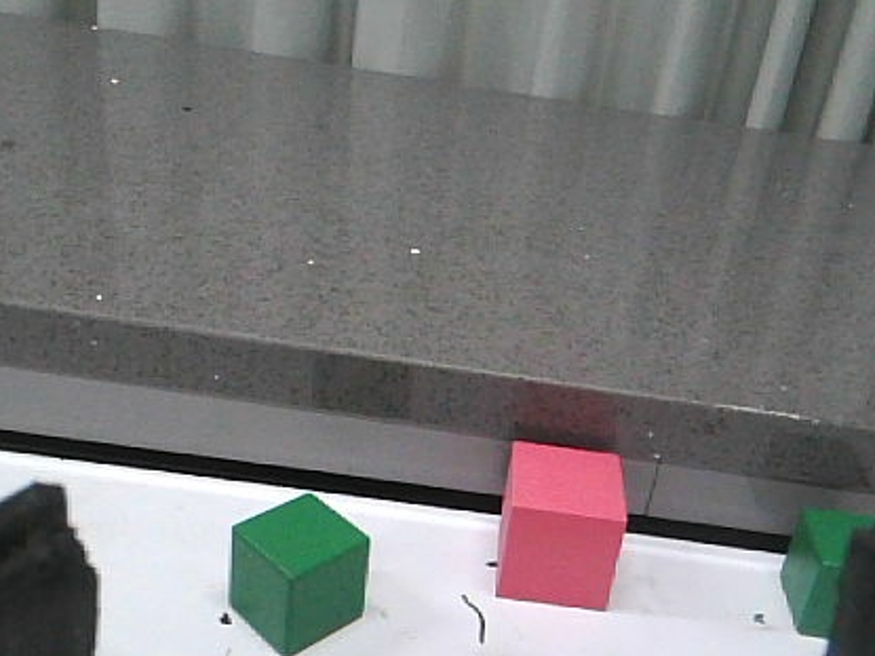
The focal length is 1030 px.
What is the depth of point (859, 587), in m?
0.095
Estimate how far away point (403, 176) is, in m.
0.834
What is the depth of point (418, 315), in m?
0.613
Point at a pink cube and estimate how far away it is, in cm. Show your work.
Position in the image: (561, 530)
Opposite edges: (553, 601), (572, 451)
Span in pixels = sqrt((572 - 553)**2 + (601 - 451)**2) = 151 px
Physical span ~ 8.0 cm
Distance = focal length * physical span / span in pixels = 1030 * 8.0 / 151 = 54.6 cm
